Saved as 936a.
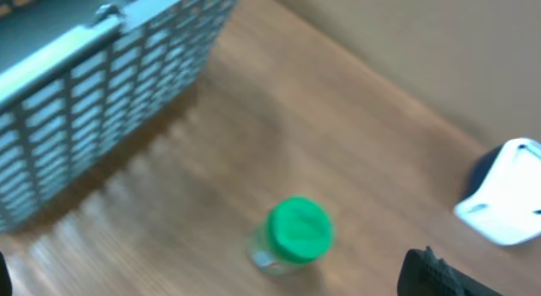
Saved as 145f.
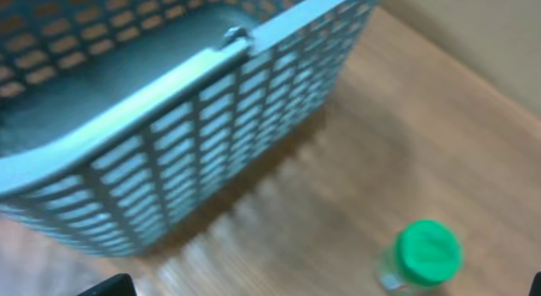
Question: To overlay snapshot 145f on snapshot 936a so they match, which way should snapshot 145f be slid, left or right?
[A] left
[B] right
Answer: [A] left

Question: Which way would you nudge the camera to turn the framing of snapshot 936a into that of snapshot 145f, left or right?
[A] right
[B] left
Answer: [B] left

